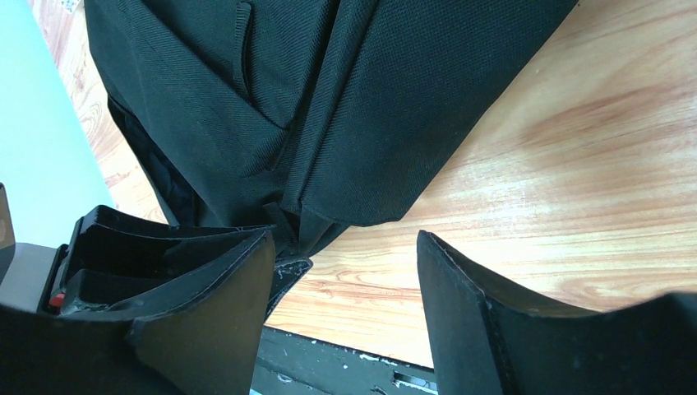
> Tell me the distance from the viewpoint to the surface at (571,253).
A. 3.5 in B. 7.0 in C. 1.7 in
B
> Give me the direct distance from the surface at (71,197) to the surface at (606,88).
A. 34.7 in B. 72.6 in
A
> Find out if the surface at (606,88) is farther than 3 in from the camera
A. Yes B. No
A
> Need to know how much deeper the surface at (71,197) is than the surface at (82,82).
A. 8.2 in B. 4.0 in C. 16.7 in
B
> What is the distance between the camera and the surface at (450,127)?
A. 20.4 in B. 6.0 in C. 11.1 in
B
